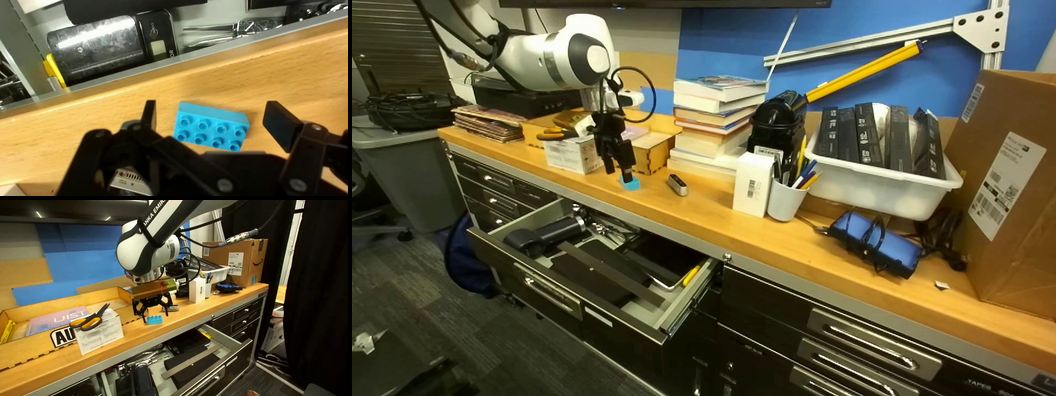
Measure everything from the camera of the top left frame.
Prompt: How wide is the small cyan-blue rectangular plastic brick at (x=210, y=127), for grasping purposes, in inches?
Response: About 1.5 inches

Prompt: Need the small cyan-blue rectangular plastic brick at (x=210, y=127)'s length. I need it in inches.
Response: About 2.7 inches

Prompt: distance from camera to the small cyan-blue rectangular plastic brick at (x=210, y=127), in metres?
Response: About 0.191 metres

